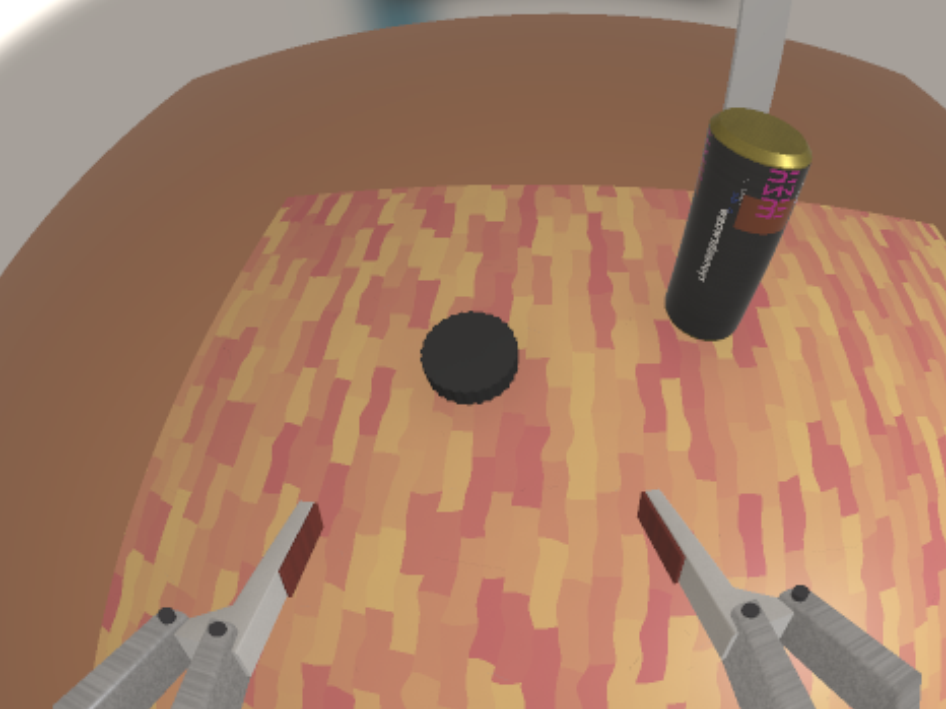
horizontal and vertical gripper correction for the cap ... 0.003 m left and 0.015 m up
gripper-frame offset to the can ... 0.121 m right, 0.095 m up and 0.069 m forward
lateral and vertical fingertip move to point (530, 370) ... 0.032 m right and 0.005 m up
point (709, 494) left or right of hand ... right
